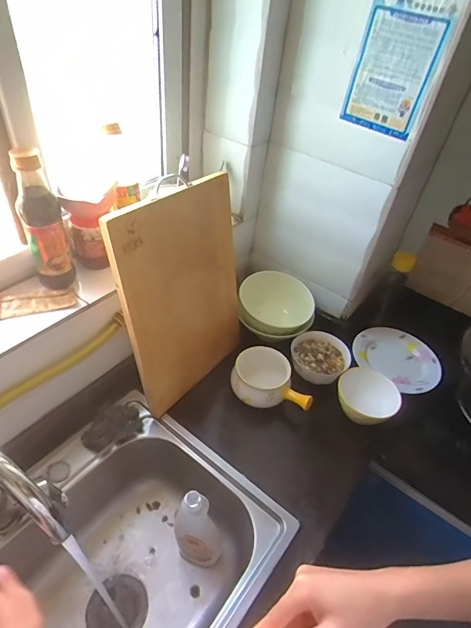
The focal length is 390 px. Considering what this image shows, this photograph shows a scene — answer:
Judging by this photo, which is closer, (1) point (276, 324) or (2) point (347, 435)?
(2) point (347, 435)

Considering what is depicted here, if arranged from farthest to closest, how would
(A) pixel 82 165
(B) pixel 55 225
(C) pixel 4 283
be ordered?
(A) pixel 82 165 → (C) pixel 4 283 → (B) pixel 55 225

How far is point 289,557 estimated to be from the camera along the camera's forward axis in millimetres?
696

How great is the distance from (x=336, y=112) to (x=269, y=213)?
29.1 cm

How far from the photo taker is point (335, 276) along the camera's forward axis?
3.372 feet

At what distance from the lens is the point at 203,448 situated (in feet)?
2.592

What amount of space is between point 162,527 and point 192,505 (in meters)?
0.285

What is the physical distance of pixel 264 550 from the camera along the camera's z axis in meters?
0.692

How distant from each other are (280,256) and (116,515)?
759mm

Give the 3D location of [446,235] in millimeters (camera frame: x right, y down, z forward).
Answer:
(596, -222, 1105)

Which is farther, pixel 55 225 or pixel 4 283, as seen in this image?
pixel 4 283

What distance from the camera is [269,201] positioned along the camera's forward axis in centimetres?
101.4

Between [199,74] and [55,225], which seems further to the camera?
[199,74]

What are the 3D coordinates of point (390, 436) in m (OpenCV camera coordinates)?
(0.327, 0.259, 0.826)

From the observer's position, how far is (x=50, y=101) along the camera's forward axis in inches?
34.13

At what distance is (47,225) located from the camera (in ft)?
2.102

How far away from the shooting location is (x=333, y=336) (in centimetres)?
98.4

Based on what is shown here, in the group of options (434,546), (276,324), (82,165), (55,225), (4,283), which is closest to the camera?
(55,225)

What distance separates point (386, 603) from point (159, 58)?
919 mm

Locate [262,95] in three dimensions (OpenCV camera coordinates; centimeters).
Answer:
(5.9, -47.0, 84.1)

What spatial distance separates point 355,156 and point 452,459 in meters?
0.681

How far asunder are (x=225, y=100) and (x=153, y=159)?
248mm

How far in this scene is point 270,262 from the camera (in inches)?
44.70
